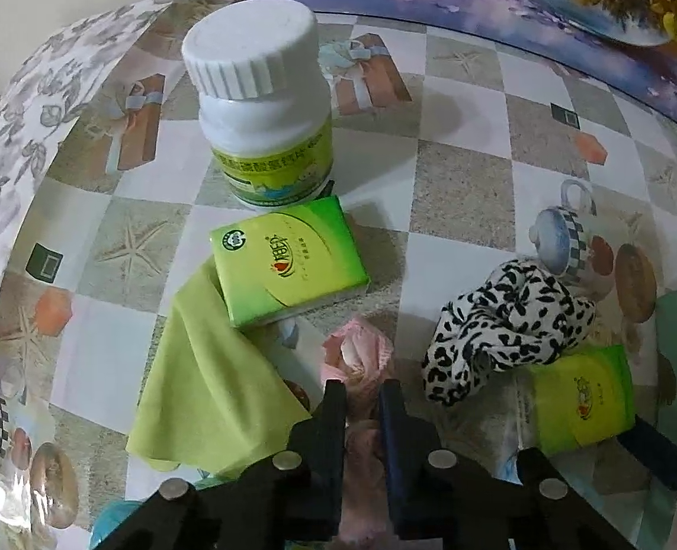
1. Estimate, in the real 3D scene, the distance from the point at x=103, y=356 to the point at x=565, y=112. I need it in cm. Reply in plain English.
As the crow flies, the point at x=103, y=356 to the point at x=565, y=112 is 35 cm.
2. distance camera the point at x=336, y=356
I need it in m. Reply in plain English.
The point at x=336, y=356 is at a depth of 0.15 m.
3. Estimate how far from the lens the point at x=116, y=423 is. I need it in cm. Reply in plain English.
The depth of the point at x=116, y=423 is 15 cm.
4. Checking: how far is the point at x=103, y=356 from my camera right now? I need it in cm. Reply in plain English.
The point at x=103, y=356 has a depth from the camera of 17 cm.
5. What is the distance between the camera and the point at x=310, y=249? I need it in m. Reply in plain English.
From the lens, the point at x=310, y=249 is about 0.16 m away.
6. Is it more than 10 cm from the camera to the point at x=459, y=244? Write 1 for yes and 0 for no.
1
